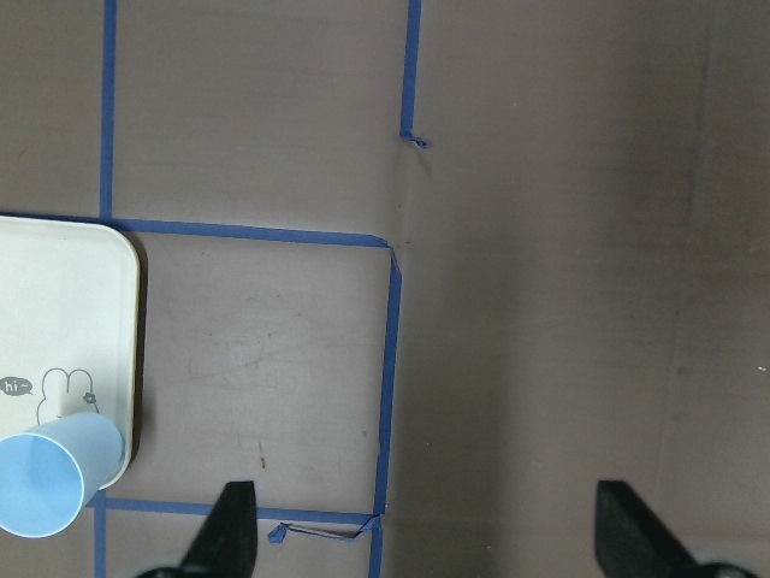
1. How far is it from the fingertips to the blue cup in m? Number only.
0.425
